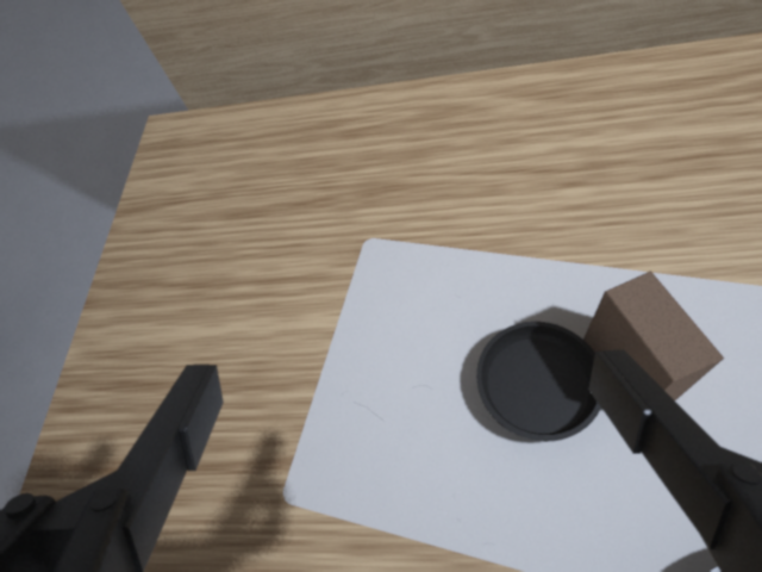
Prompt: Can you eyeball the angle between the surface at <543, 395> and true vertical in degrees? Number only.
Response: 90

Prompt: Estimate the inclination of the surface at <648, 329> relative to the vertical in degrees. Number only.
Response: 90

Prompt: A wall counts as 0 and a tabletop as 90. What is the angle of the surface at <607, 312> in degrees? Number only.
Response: 0

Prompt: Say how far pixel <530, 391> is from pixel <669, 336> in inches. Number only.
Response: 5

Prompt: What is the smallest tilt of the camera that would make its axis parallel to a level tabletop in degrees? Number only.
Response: 59

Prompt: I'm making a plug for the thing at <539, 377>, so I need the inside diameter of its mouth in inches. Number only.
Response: 4

